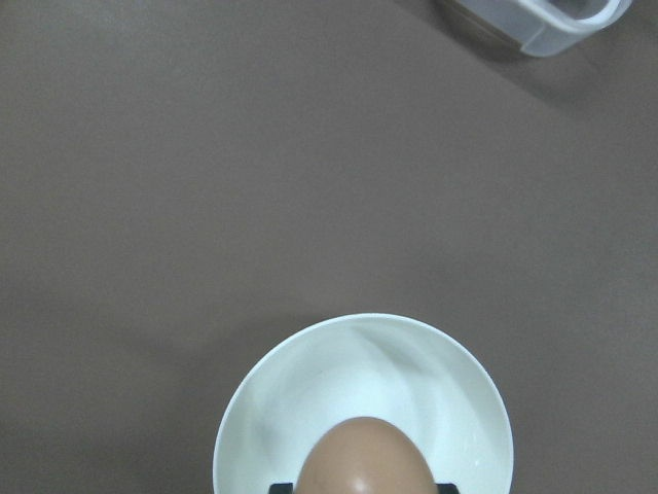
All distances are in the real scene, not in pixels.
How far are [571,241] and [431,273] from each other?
0.074 meters

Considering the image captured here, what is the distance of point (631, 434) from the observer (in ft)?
0.804

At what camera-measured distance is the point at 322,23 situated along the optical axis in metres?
0.225

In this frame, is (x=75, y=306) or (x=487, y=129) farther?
(x=487, y=129)

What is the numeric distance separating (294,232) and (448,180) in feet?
0.259

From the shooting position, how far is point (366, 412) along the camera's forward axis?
224 mm

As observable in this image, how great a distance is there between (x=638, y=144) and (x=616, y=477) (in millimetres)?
171

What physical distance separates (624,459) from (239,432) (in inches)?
7.76

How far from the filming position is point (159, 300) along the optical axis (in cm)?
21.7

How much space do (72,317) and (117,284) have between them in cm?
2.4

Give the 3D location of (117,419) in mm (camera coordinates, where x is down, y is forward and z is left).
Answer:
(76, 215, 96)

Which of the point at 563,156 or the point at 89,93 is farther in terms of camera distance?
the point at 563,156

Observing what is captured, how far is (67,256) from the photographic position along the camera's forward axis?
21.3 cm

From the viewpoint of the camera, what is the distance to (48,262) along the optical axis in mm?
212

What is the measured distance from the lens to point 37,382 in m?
0.211

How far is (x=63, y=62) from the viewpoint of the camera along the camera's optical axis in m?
0.212

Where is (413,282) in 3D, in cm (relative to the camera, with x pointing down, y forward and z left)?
(1.6, 23.1, -4.1)

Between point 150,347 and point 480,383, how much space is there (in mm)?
144

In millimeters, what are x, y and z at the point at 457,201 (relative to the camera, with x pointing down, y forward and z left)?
(-24, 233, -62)

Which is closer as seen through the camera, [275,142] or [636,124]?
[275,142]

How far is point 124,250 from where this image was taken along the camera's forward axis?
21.5 cm
